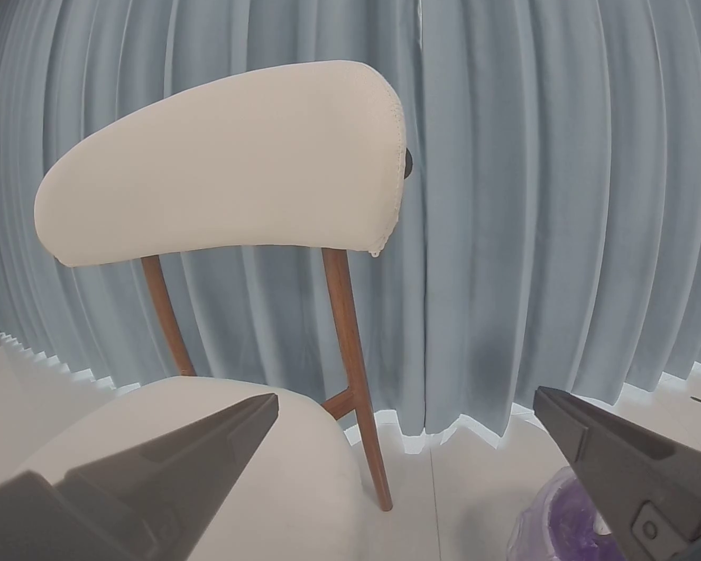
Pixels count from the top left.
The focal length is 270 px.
1. Estimate how far from the lens pixel (636, 226) is. Tell me briefly.
It's about 426mm away.
2. Estimate how far from the lens pixel (572, 199) is. Tell me briefly.
It's about 449mm away.
3. Estimate how far from the lens pixel (466, 435) is. Tell me briefly.
It's about 672mm away.
4. Estimate how far from the lens pixel (336, 195) is. Tell me briefly.
It's about 201mm away.
